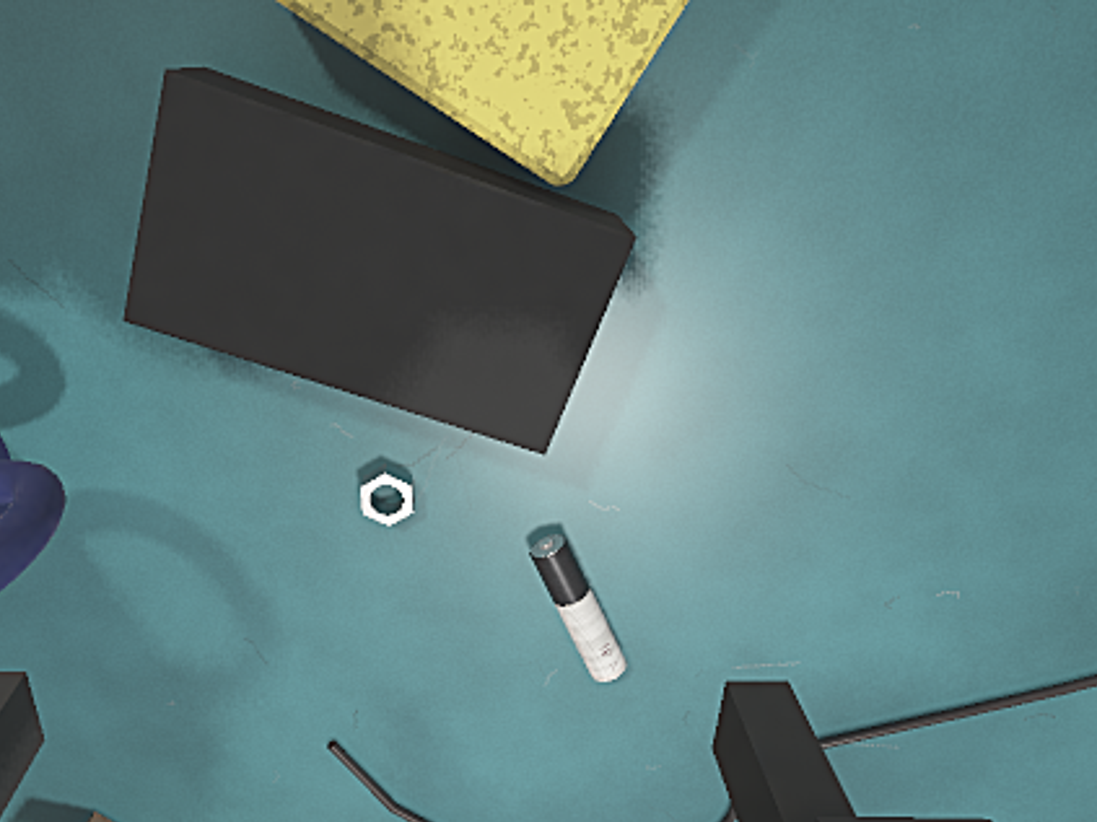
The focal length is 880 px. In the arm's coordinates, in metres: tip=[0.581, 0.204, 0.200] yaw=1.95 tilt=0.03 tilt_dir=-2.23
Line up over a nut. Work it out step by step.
Nut: at (387, 509)
Going straight down, the gripper lands at: (417, 429)
Error right in the image ≈ -0.008 m
Error up in the image ≈ -0.022 m
Image right, in the arm's axes = (cos(yaw), sin(yaw)) = (cos(1.95), sin(1.95)) = (-0.370, 0.929)
Image up, in the arm's axes = (-sin(yaw), cos(yaw)) = (-0.929, -0.370)
Move = error right × image right + error up × image up = -0.008 × (-0.370, 0.929) + (-0.022) × (-0.929, -0.370) = (0.023, 0.001) m
Goal = tip + move = (0.581, 0.204) + (0.023, 0.001) = (0.604, 0.205) m
Distance to move = √(0.023² + 0.001²) = 0.023 m
Already lined up (within 0.02 m)? 0.023 ≥ 0.02, so no
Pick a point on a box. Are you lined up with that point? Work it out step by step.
Box: at (366, 260)
Going straight down, the gripper lands at: (417, 429)
Error right in the image ≈ -0.008 m
Error up in the image ≈ 0.047 m
Image right, in the arm's axes = (cos(yaw), sin(yaw)) = (cos(1.95), sin(1.95)) = (-0.370, 0.929)
Image up, in the arm's axes = (-sin(yaw), cos(yaw)) = (-0.929, -0.370)
Move = error right × image right + error up × image up = -0.008 × (-0.370, 0.929) + 0.047 × (-0.929, -0.370) = (-0.041, -0.025) m
Goal = tip + move = (0.581, 0.204) + (-0.041, -0.025) = (0.540, 0.179) m
Distance to move = √((-0.041)² + (-0.025)²) = 0.048 m
Lined up (within 0.02 m)? 0.048 ≥ 0.02, so no
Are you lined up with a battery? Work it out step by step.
Battery: at (577, 608)
Going straight down, the gripper lands at: (417, 429)
Error right in the image ≈ 0.042 m
Error up in the image ≈ -0.046 m
Image right, in the arm's axes = (cos(yaw), sin(yaw)) = (cos(1.95), sin(1.95)) = (-0.370, 0.929)
Image up, in the arm's axes = (-sin(yaw), cos(yaw)) = (-0.929, -0.370)
Move = error right × image right + error up × image up = 0.042 × (-0.370, 0.929) + (-0.046) × (-0.929, -0.370) = (0.027, 0.056) m
Goal = tip + move = (0.581, 0.204) + (0.027, 0.056) = (0.608, 0.260) m
Distance to move = √(0.027² + 0.056²) = 0.062 m
Lined up (within 0.02 m)? 0.062 ≥ 0.02, so no
